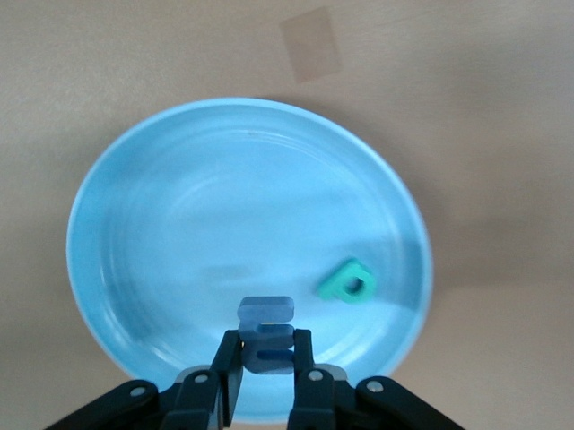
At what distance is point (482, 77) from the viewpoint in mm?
170

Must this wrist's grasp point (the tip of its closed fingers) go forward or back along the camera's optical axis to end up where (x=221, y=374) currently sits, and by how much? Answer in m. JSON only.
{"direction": "back", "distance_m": 0.040}

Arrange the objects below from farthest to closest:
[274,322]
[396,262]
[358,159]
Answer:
[396,262] > [358,159] > [274,322]

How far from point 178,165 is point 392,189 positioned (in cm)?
11.2

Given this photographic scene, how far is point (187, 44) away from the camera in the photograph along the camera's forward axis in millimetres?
173

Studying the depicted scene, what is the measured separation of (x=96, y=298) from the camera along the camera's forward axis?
7.92 inches

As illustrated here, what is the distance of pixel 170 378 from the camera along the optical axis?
223 millimetres

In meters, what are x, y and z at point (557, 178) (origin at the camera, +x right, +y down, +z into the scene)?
(0.143, -0.022, 0.185)

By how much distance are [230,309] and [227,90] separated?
0.130 meters

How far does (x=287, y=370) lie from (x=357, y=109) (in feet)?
0.427

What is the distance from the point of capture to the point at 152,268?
0.210 metres

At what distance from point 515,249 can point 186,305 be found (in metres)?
0.200

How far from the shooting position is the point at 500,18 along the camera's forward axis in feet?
0.530

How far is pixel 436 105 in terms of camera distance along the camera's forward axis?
0.176 m

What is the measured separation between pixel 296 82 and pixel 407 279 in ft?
0.399

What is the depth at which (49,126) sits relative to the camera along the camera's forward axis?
191mm

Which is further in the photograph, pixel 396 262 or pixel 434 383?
pixel 434 383

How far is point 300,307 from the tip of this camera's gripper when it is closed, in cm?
5.4

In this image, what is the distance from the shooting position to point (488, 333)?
0.719ft

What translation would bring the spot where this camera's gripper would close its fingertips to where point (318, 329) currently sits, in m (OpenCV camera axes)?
(0.029, 0.008, 0.055)

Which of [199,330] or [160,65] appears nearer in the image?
[160,65]

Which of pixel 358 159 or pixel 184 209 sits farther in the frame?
pixel 184 209

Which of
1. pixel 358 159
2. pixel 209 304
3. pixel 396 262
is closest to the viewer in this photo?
pixel 358 159

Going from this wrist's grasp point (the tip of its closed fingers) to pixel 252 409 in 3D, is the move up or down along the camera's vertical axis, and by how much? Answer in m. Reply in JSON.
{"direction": "down", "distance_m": 0.062}

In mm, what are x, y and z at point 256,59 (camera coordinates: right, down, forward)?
(-17, -80, 174)

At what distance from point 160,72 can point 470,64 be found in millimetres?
155

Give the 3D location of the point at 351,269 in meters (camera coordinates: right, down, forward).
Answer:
(0.035, 0.029, 0.199)
